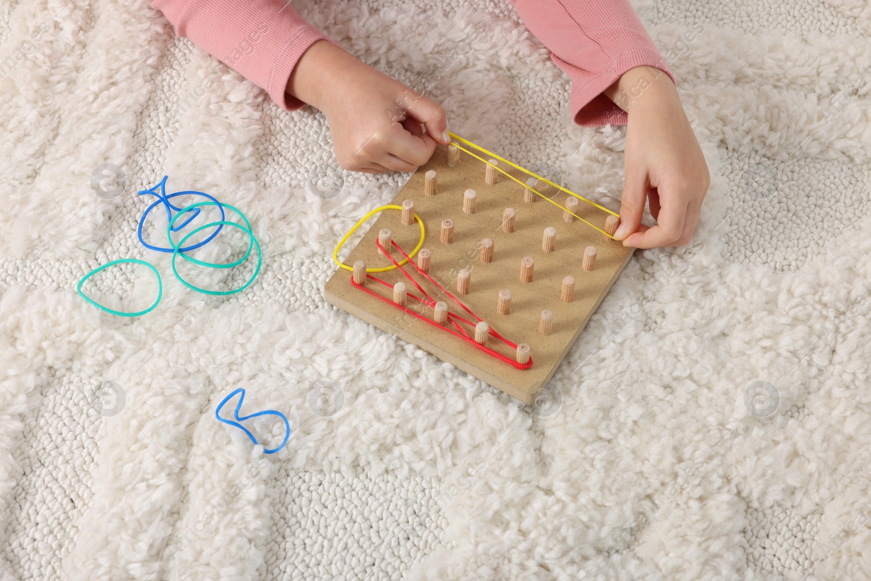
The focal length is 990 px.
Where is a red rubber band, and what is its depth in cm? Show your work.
Position in the image: (433, 304)
Opposite edges: (375, 243), (527, 368)
Size in pixels = sqrt((527 - 375)^2 + (368 - 243)^2) = 197 px
Actual size: about 11.8 cm
Distance = focal length * actual size / size in pixels = 990 * 11.8 / 197 = 59.3 cm
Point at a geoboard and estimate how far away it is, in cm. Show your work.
Position in the image: (483, 267)
Opposite edges: (337, 251), (614, 280)
Size in pixels = sqrt((614 - 337)^2 + (280 - 251)^2) = 279 px
Actual size: about 17.2 cm
Distance = focal length * actual size / size in pixels = 990 * 17.2 / 279 = 61.0 cm
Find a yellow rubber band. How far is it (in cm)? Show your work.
Position in the image: (532, 189)
Opposite edges: (451, 133), (614, 238)
Size in pixels = sqrt((614 - 451)^2 + (238 - 133)^2) = 194 px
Actual size: about 12.6 cm
Distance = focal length * actual size / size in pixels = 990 * 12.6 / 194 = 64.3 cm
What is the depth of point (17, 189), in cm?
65.2
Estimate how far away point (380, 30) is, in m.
0.712
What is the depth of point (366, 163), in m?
0.642
